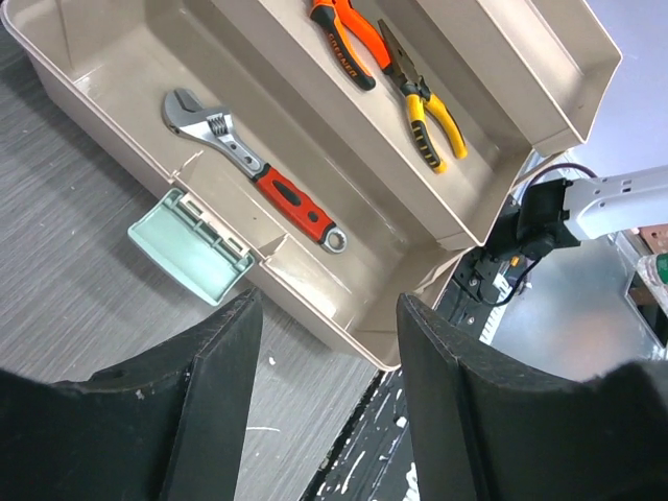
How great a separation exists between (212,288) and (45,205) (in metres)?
0.18

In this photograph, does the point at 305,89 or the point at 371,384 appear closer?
the point at 305,89

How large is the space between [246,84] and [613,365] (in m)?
0.78

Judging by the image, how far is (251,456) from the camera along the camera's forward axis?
411mm

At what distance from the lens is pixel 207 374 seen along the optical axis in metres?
0.09

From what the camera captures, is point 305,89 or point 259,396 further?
point 259,396

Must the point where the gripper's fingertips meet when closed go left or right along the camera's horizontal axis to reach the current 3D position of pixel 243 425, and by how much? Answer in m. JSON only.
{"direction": "left", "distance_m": 0.025}

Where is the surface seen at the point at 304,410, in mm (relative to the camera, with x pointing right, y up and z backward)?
(-33, -173, -447)

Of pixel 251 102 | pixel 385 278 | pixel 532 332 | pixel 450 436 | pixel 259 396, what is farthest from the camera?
pixel 532 332

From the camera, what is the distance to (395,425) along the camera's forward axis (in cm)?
49.6

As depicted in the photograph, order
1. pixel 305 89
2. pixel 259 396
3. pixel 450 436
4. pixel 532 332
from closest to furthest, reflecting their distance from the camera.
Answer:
1. pixel 450 436
2. pixel 305 89
3. pixel 259 396
4. pixel 532 332

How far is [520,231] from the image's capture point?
52.5 centimetres

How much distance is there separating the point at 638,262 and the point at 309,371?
0.76 metres

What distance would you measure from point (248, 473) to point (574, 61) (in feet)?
1.93

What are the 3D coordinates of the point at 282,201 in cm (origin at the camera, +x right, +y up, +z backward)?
(-5.8, 5.6, -45.9)

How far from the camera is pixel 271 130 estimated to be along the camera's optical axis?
1.591 feet

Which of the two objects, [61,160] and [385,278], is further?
[385,278]

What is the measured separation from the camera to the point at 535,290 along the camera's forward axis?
0.67 meters

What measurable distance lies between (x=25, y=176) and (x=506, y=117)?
0.48m

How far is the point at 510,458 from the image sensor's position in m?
0.06

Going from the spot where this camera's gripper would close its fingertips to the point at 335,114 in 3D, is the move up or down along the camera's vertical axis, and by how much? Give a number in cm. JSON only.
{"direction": "up", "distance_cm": 14.0}

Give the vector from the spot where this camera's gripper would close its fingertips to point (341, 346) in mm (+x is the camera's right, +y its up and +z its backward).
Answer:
(10, -75, -255)

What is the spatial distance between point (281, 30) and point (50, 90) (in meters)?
0.20

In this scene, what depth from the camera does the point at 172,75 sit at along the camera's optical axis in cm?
44.1

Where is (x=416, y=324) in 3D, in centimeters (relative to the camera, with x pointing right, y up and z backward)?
(2.3, -2.0, -11.3)

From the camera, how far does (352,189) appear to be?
0.52m

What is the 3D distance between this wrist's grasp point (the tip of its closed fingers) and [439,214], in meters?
0.26
